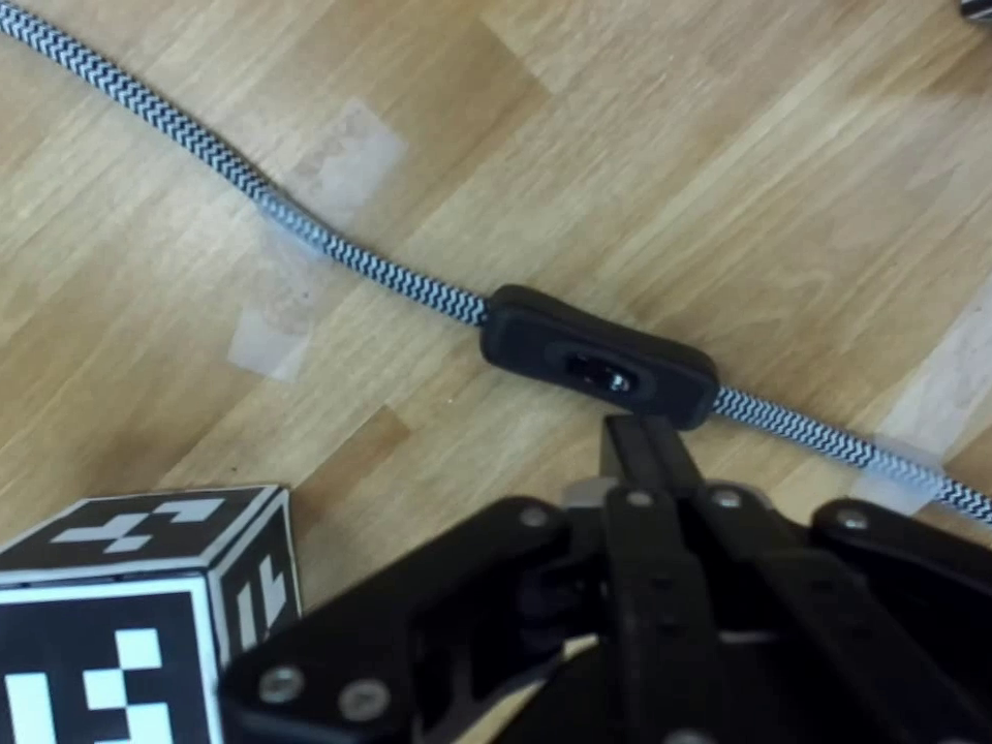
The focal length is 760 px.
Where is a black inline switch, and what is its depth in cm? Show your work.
Pixel: (555, 344)
Edge pixels: (487, 318), (713, 398)
Span in the image = sqrt((713 - 487)^2 + (398 - 318)^2) = 240 px
True span: about 5.7 cm
Depth = focal length * true span / span in the image = 760 * 5.7 / 240 = 18.1 cm
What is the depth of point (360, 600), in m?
0.10
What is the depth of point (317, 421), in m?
0.20
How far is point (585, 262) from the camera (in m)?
0.19
